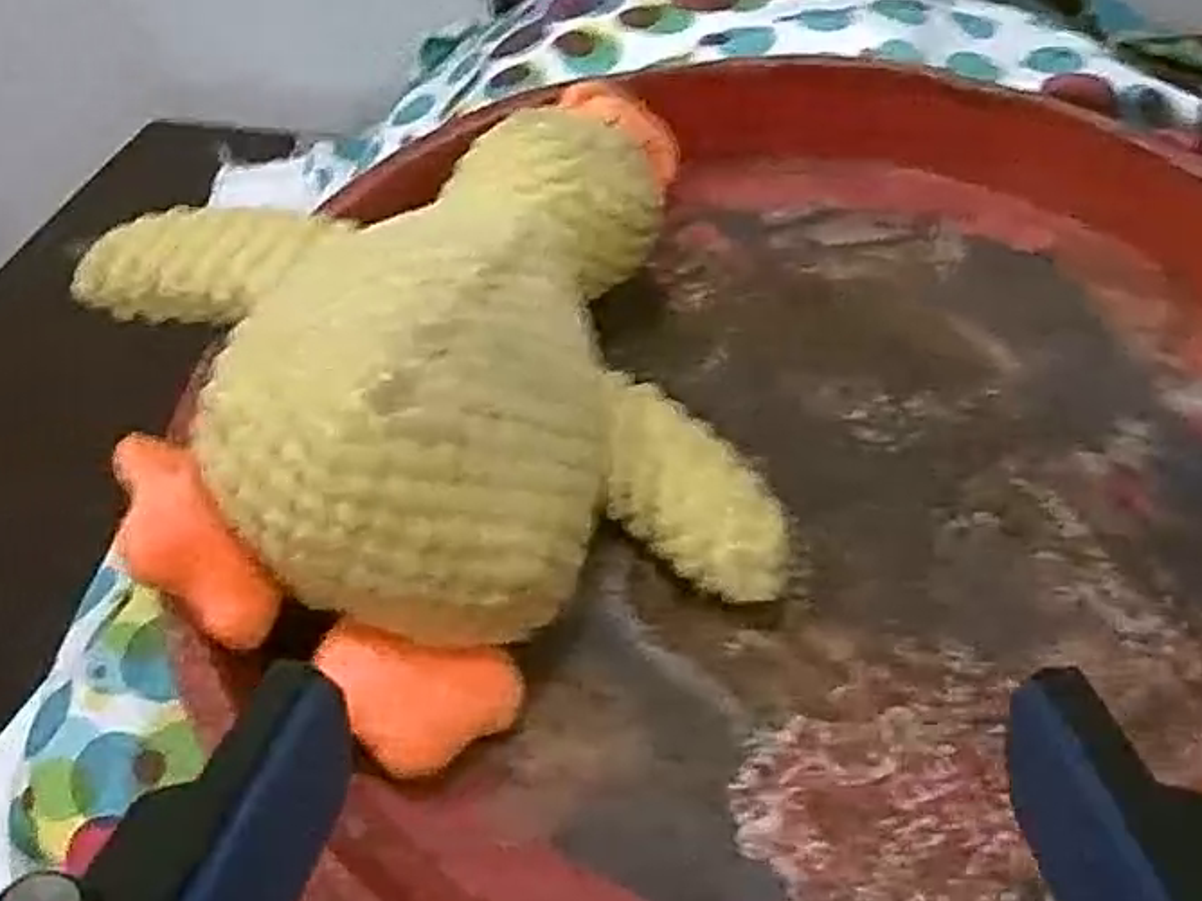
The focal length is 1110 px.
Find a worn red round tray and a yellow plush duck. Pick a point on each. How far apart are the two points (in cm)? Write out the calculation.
Worn red round tray: at (1048, 403), depth ≈ 30.2 cm
Yellow plush duck: at (418, 436), depth ≈ 20.1 cm
Gap across the image ≈ 15.4 cm
Depth gap = 30.2 - 20.1 = 10.1 cm
Total distance = √(gap across the image² + depth gap²) = √(15.4² + 10.1²) = 18.4 cm
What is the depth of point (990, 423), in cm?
29.8
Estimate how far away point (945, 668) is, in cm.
24.2
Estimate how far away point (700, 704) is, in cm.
23.7
